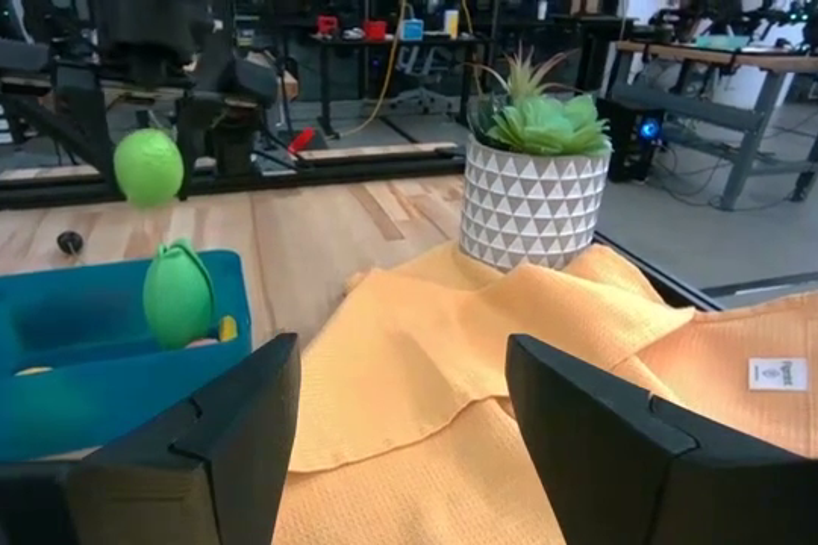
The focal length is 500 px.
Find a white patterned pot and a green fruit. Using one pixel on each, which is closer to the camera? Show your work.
White patterned pot: pixel (532, 196), depth ~ 42.7 cm
Green fruit: pixel (149, 164), depth ~ 32.3 cm
Depths: 32.3 < 42.7
Closer to the camera: green fruit
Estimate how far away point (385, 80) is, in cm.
473.8
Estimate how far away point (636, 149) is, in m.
3.378
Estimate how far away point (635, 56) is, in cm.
364.1
